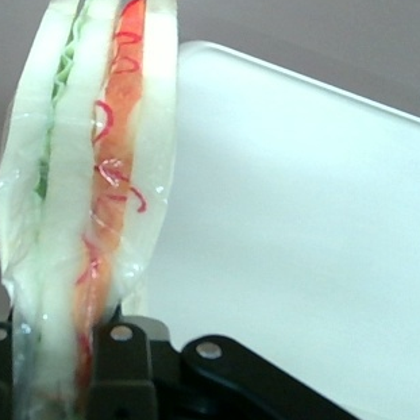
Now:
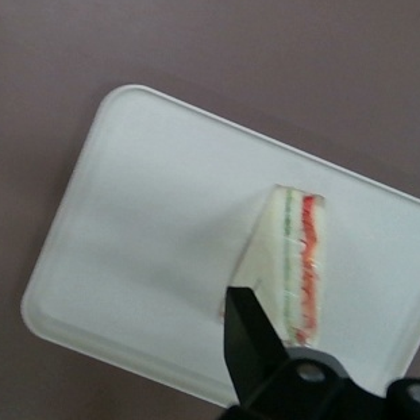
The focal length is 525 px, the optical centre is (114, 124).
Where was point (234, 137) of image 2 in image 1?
[328, 101]
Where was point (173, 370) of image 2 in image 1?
hidden
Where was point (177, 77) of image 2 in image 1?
[256, 30]
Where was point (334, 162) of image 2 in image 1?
out of view
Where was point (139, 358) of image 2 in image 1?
hidden
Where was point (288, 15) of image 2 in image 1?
out of view
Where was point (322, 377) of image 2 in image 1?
on the gripper
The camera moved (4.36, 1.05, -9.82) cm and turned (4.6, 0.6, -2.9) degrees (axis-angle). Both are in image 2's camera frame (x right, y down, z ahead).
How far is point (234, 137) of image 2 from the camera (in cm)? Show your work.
Match in image 1: (328, 101)
Lens distortion: small
Without the rotation = (328, 101) rotated by (-4.6, -0.6, 2.9) degrees = (322, 154)
Parallax in x = 322 - 234 = 88 px
Pixels from centre = 322 - 114 = 208 px
Depth = (focal length * move right - pixels from centre * move ahead) / parallax = (525 * 4.36 - 208 * (-9.82)) / 88 = (2289 - (-2042.56)) / 88 = 4331.56 / 88 = 49.2 cm
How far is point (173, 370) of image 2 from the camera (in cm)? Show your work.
Match in image 1: hidden, so can't triangulate
Depth ~ 51.6 cm
